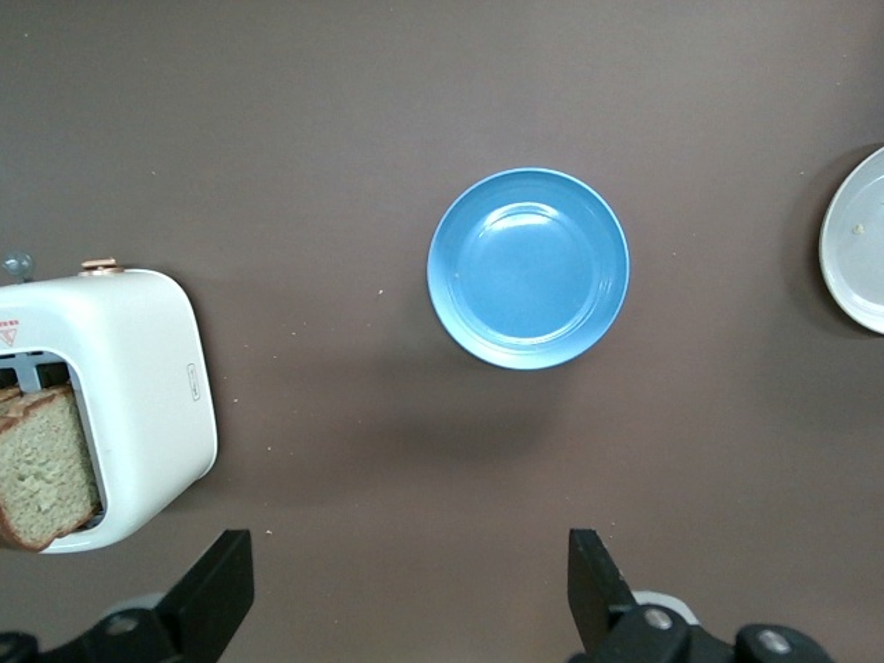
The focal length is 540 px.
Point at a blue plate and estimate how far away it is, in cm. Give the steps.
Pixel: (529, 254)
Edges: (427, 268), (629, 268)
Size in pixels = 629 - 427 = 202 px
True size ≈ 19.8 cm
Distance from the camera = focal length × true size / size in pixels = 540 × 19.8 / 202 = 52.9 cm
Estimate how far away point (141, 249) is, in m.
0.554
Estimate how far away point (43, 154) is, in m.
0.539
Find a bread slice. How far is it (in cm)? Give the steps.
Pixel: (47, 477)
Edges: (50, 387), (50, 543)
Size in pixels = 543 - 387 = 156 px
True size ≈ 11.6 cm
Distance from the camera = focal length × true size / size in pixels = 540 × 11.6 / 156 = 40.2 cm
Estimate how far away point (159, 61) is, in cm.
52.2
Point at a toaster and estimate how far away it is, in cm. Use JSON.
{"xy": [112, 330], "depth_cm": 42.6}
